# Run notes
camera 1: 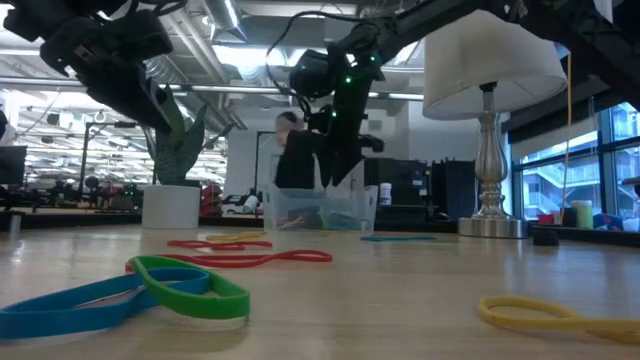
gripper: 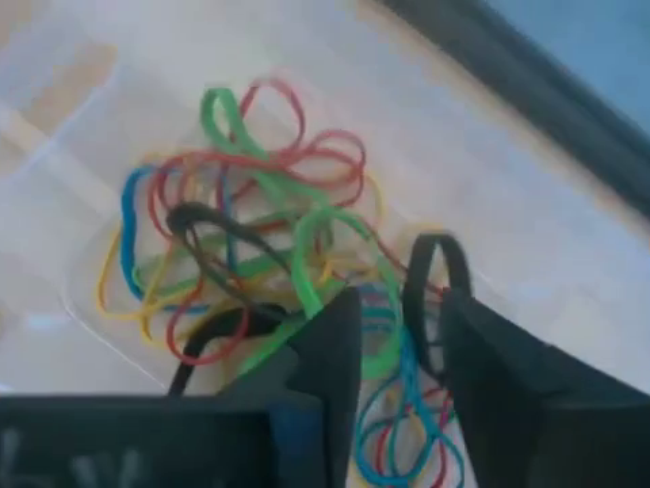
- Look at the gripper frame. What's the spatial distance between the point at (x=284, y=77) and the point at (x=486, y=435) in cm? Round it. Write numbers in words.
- seventeen centimetres
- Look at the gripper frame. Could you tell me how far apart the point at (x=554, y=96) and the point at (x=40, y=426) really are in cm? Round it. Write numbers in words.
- twenty-three centimetres
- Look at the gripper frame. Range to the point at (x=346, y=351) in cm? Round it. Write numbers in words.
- eight centimetres
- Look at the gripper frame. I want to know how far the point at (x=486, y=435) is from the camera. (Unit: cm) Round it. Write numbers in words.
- eight centimetres
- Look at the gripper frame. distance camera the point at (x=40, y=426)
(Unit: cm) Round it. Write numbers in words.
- four centimetres
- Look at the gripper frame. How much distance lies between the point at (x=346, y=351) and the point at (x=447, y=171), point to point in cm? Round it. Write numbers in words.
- fourteen centimetres
